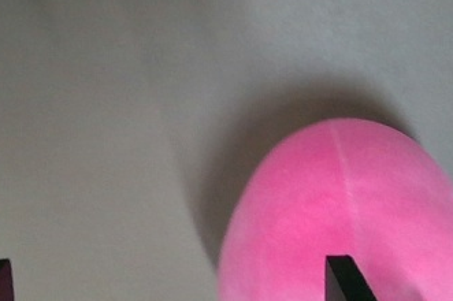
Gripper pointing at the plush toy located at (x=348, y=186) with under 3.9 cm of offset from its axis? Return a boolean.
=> False
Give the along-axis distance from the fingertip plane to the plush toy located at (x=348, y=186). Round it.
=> 10 cm
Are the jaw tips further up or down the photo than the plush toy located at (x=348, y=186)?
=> Down
